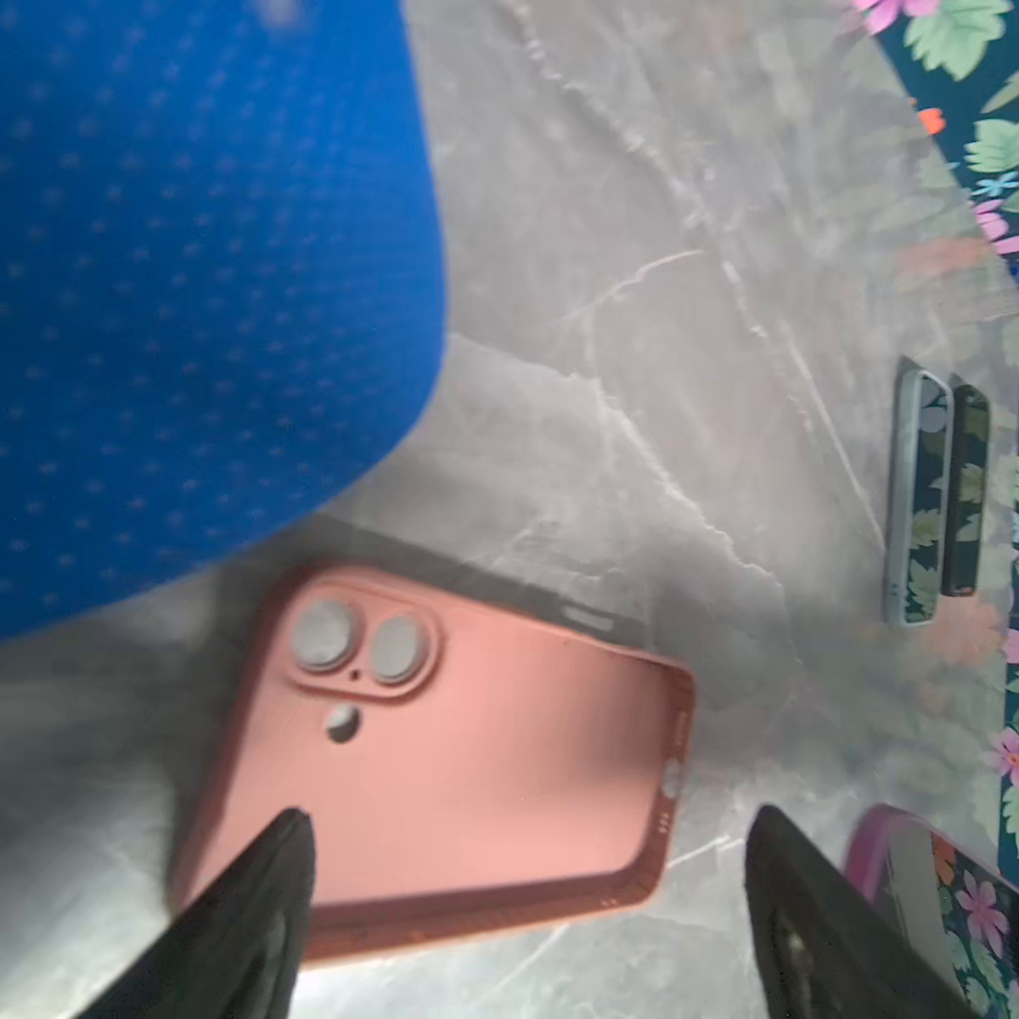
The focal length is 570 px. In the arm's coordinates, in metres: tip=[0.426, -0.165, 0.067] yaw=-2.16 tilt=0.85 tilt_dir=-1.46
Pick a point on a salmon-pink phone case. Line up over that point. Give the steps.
Salmon-pink phone case: at (475, 745)
Going straight down, the gripper lands at: (388, 758)
Error right in the image ≈ 0.025 m
Error up in the image ≈ -0.003 m
Image right, in the arm's axes = (cos(yaw), sin(yaw)) = (cos(-2.16), sin(-2.16)) = (-0.556, -0.831)
Image up, in the arm's axes = (-sin(yaw), cos(yaw)) = (0.831, -0.556)
Move = error right * image right + error up * image up = 0.025 * (-0.556, -0.831) + (-0.003) * (0.831, -0.556) = (-0.016, -0.019) m
Target = tip + move = (0.426, -0.165) + (-0.016, -0.019) = (0.410, -0.184) m
Length of the move = sqrt((-0.016)^2 + (-0.019)^2) = 0.025 m
Lined up to begin with (within 0.02 m)? 0.025 >= 0.02, so no
